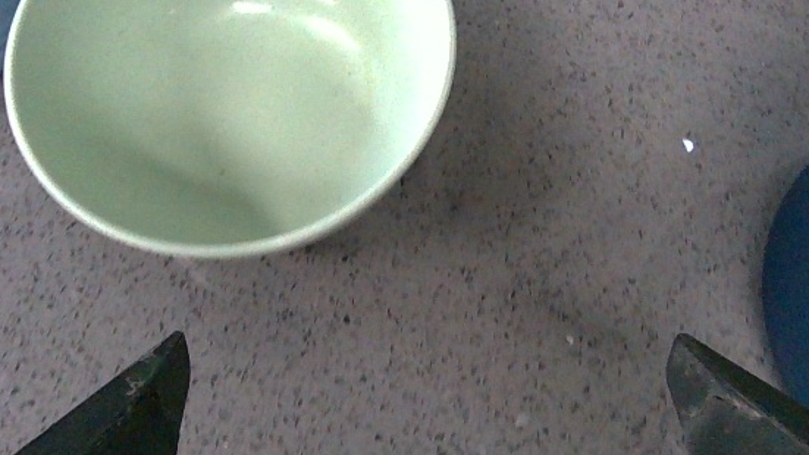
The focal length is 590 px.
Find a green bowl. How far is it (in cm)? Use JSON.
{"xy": [228, 52], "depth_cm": 23.0}
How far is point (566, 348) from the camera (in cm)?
19.6
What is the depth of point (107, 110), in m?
0.197
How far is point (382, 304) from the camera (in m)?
0.203
